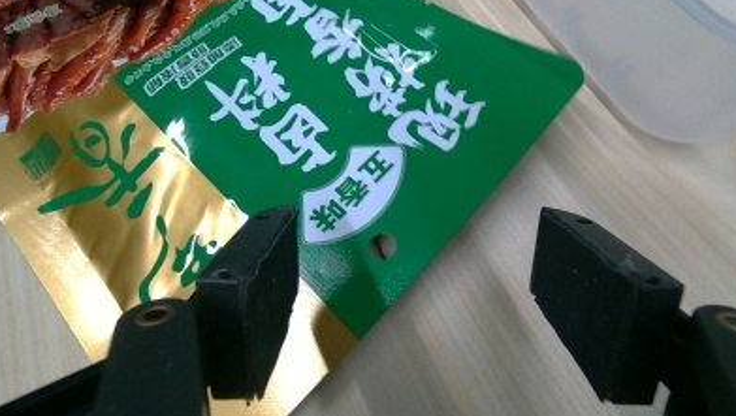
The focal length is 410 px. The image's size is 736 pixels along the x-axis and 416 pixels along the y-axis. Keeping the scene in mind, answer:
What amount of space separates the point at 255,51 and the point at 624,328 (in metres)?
0.143

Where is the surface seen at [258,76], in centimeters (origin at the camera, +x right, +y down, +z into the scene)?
(-3.9, -4.7, 14.6)

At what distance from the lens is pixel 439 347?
0.117m

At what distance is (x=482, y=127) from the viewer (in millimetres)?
135

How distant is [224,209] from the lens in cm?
12.9

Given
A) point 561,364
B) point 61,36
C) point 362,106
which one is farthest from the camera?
point 61,36

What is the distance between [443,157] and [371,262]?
0.041 meters

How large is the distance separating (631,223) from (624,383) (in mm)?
72

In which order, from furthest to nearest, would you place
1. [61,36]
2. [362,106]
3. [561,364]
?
[61,36], [362,106], [561,364]

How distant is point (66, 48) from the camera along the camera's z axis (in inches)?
6.34

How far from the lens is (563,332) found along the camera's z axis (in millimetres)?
84

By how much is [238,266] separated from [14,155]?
0.135 meters

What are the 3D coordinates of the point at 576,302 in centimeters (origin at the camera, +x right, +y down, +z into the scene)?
(4.1, 1.8, 7.9)

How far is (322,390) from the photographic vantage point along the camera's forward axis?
116 millimetres

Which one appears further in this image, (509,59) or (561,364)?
(509,59)

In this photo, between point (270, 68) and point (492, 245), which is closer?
point (492, 245)

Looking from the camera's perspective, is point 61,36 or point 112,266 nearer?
point 112,266

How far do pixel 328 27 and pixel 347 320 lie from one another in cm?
10.5

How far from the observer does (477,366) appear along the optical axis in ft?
0.373

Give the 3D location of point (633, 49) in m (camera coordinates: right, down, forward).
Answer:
(0.097, -0.058, 0.145)

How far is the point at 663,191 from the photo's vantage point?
4.98 inches

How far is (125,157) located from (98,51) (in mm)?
48

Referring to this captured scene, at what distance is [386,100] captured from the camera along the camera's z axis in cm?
13.8
